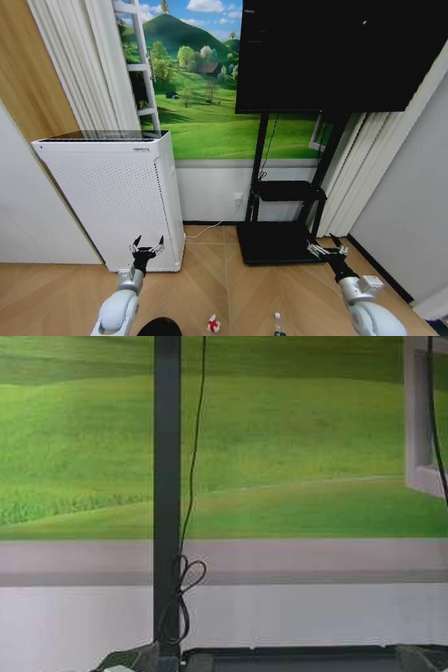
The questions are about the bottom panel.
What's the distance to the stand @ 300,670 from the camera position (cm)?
76.2 centimeters
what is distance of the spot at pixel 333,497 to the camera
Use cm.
94.9 centimeters
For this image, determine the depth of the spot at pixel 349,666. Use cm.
77.4 centimeters
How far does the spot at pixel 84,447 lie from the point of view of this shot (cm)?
96.8 centimeters
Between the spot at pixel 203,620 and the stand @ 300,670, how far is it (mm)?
240 millimeters
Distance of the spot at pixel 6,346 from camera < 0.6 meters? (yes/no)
no
